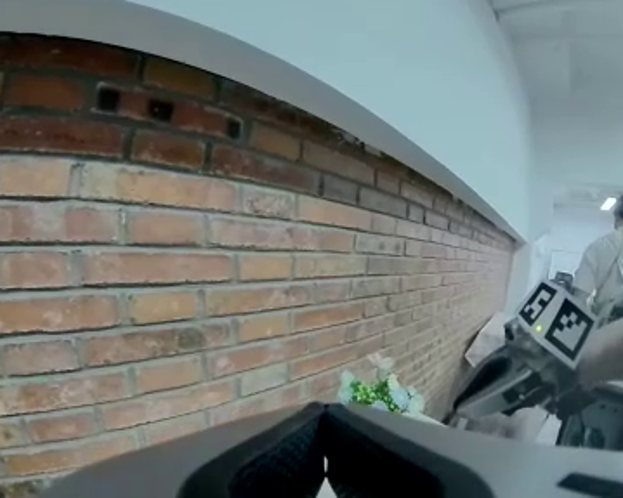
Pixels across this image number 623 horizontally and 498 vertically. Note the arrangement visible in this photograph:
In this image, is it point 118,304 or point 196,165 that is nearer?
point 118,304

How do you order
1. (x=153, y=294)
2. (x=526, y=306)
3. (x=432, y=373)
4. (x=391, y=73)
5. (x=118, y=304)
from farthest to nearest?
(x=432, y=373), (x=391, y=73), (x=153, y=294), (x=118, y=304), (x=526, y=306)

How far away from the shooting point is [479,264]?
1.459 m

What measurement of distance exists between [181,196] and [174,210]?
2.4 cm

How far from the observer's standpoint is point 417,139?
53.4 centimetres

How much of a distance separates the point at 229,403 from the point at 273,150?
0.488 metres

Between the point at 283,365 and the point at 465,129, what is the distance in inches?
34.47

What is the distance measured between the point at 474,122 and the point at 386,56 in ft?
1.872

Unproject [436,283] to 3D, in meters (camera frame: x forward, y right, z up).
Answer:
(1.008, 0.516, -0.137)

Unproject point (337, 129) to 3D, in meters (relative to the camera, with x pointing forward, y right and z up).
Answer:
(0.571, 0.058, 0.272)

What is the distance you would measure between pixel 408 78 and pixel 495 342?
155.7 cm

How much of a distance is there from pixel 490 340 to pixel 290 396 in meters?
1.440

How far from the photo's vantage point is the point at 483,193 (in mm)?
915

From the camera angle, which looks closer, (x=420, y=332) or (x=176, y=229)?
(x=176, y=229)

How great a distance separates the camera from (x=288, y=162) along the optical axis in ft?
1.628

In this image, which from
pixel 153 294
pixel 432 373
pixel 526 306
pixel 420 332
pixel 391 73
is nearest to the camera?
pixel 526 306

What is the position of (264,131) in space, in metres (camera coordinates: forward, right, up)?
(0.457, -0.085, 0.215)

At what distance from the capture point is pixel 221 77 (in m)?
0.390

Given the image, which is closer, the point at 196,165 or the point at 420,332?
the point at 196,165

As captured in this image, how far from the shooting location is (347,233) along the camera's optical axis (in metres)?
0.623

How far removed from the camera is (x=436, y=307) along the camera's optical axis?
3.419ft

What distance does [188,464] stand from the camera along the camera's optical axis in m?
0.053

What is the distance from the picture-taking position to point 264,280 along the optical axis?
18.88 inches
